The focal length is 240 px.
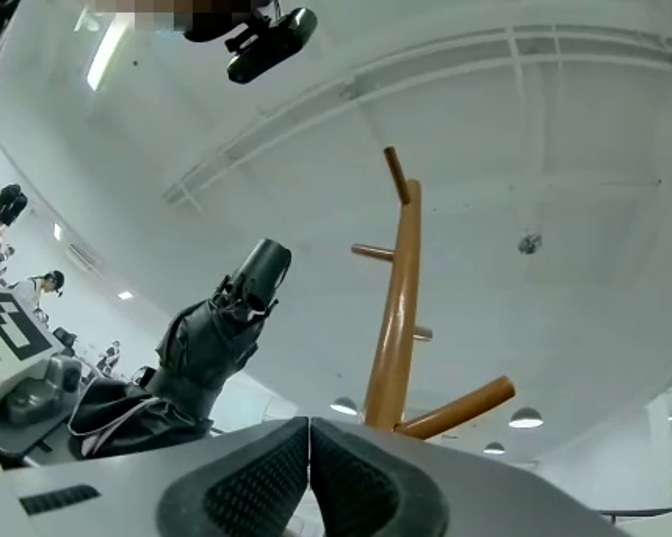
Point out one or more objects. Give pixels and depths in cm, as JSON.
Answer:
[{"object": "rack", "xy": [398, 307], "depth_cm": 22.9}, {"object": "umbrella", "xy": [207, 346], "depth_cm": 13.8}]

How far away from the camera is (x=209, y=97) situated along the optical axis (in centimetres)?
196.0

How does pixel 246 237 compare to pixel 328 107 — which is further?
pixel 246 237

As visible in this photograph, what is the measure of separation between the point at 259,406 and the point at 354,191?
17.469 feet

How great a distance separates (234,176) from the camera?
2.734m

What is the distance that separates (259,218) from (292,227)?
491 millimetres

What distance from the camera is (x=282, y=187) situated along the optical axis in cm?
273.8

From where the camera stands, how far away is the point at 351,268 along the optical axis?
133.60 inches

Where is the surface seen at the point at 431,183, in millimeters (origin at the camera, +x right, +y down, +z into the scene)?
(959, -853, 2287)

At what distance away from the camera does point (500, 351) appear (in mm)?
3514

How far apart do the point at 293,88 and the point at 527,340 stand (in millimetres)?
4491

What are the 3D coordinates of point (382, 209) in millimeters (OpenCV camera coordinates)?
(528, -668, 2641)

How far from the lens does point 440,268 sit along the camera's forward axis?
2945 mm

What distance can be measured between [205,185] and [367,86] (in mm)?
2193

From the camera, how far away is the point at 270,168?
2581 millimetres

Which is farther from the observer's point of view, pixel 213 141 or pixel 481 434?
pixel 481 434

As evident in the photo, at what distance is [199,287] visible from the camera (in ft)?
11.189

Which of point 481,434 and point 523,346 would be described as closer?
point 523,346
